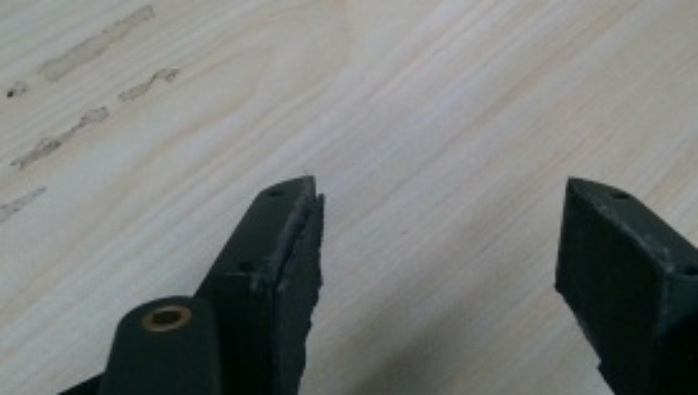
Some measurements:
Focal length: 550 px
Depth to the spot at pixel <166, 324>, please.
a: 69mm b: 39mm
=> a
which is deeper the spot at pixel <472, 166> or the spot at pixel <258, 378>
a: the spot at pixel <472, 166> b: the spot at pixel <258, 378>
=> a
Estimate how far from the lens the spot at pixel <498, 271> is.
a: 294mm b: 141mm c: 614mm d: 68mm
=> b
